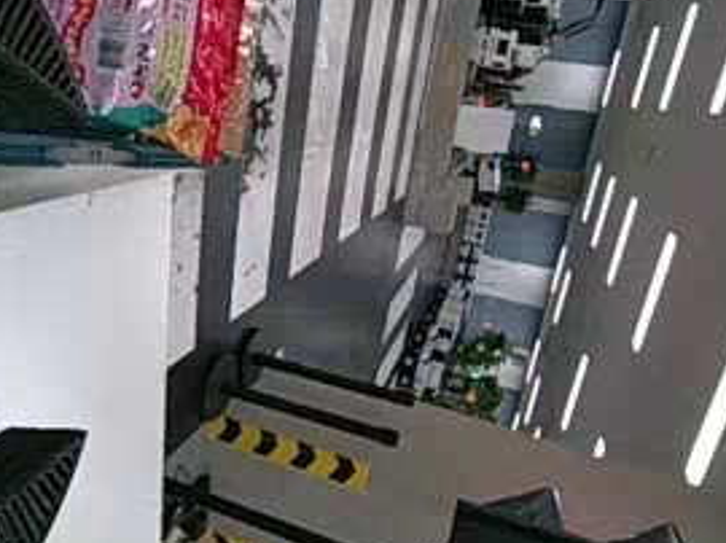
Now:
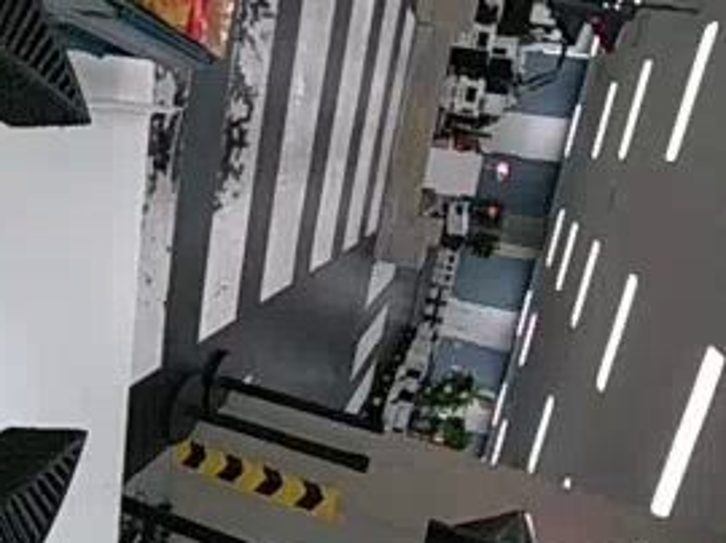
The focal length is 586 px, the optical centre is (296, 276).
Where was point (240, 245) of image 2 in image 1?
[268, 224]
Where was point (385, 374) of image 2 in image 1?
[417, 334]
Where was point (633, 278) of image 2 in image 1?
[672, 237]
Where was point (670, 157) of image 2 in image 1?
[715, 110]
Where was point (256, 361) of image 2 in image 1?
[288, 334]
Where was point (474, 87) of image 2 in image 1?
[506, 39]
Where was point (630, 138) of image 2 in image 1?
[672, 89]
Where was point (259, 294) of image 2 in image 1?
[288, 269]
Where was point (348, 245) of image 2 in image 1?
[376, 213]
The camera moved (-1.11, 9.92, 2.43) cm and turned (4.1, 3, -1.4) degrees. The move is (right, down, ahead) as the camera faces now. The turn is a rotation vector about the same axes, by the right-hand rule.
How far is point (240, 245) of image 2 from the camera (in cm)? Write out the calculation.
Match in image 1: (268, 224)
Lens distortion: small
Without the rotation = (268, 224) rotated by (-4.1, -3, 1.4) degrees = (238, 265)
Disparity in y = 265 - 245 = 20 px
Pixels from centre = 265 - 276 = -11 px
Depth = (focal length * move down - pixels from centre * move ahead) / disparity = (586 * 9.92 - (-11) * 2.43) / 20 = (5813.12 - (-26.73)) / 20 = 5839.85 / 20 = 292.0 cm
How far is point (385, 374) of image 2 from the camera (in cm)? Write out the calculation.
Match in image 1: (417, 334)
Lens distortion: small
Without the rotation = (417, 334) rotated by (-4.1, -3, 1.4) degrees = (384, 379)
Disparity in y = 379 - 374 = 5 px, too small to triangulate
Estimated depth ~ 1000.3 cm
